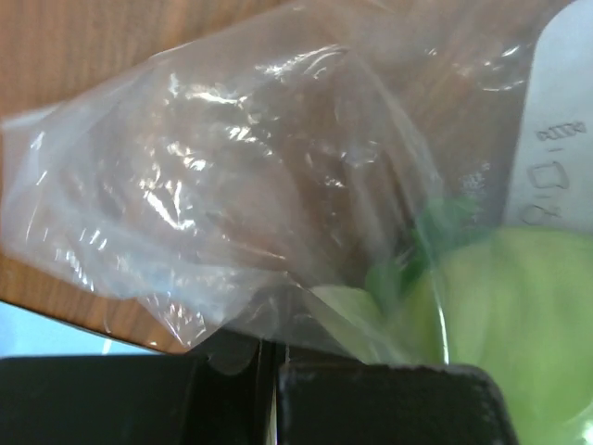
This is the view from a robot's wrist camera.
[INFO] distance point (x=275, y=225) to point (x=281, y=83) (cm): 6
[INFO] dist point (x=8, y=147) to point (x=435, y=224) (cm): 18
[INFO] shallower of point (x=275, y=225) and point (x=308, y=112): point (x=308, y=112)
